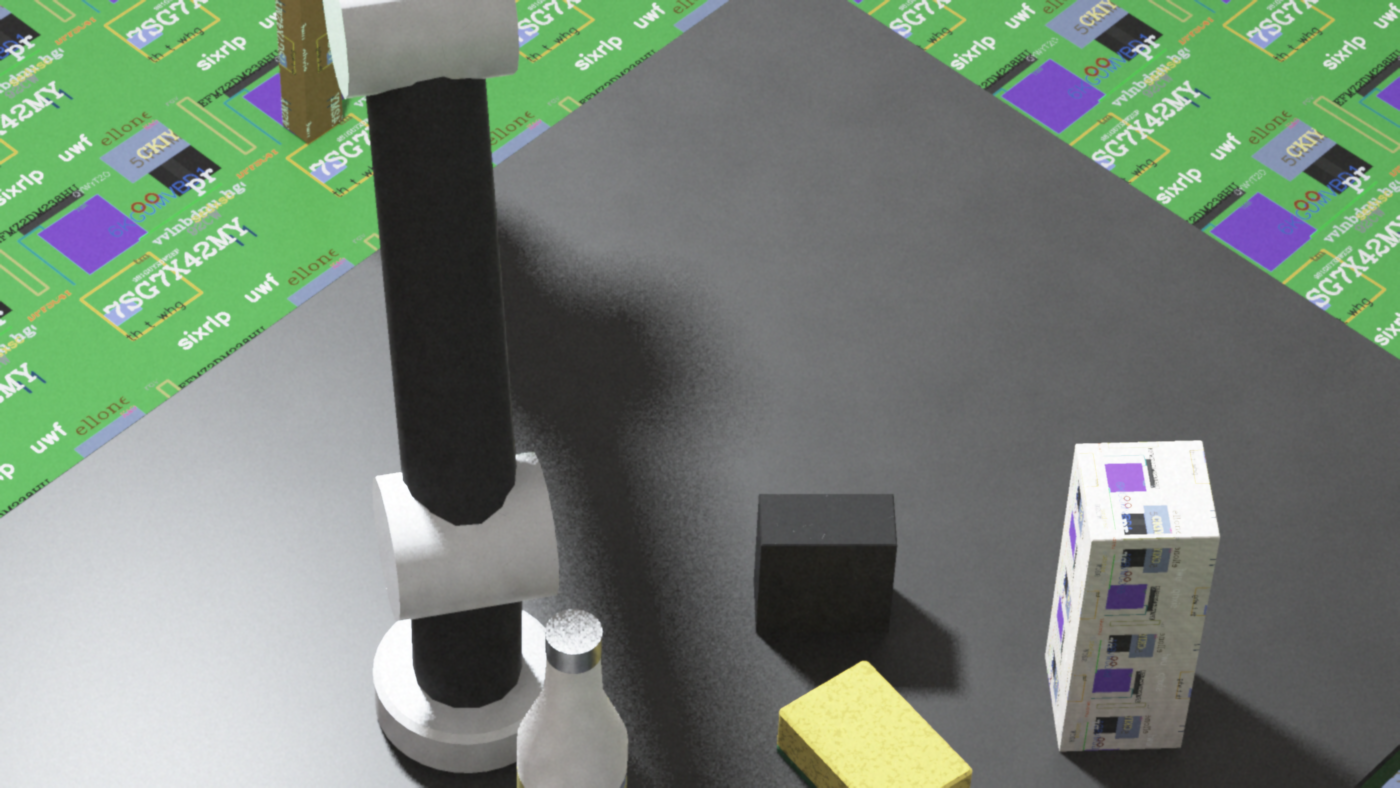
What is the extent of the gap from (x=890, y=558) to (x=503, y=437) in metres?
0.277

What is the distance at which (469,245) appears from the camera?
7.448ft

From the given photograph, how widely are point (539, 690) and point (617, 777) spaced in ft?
0.541

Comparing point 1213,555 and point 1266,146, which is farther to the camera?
point 1266,146

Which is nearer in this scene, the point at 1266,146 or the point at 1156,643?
the point at 1156,643

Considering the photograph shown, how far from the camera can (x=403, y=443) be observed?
7.690 ft

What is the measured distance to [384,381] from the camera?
8.756 feet

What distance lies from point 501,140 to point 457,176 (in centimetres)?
189.1

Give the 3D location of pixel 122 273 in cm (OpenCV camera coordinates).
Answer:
(-54.0, -11.3, 400.0)

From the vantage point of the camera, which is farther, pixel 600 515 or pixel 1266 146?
pixel 1266 146

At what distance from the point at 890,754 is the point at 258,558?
0.411 meters

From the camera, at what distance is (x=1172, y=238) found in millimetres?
2772

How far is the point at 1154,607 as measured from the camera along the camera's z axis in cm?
239.5

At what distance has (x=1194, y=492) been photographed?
237.3cm

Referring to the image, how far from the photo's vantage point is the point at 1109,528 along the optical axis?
235.4 cm

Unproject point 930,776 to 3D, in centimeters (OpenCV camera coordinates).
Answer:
(13.1, 21.7, 242.8)

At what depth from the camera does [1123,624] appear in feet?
7.891
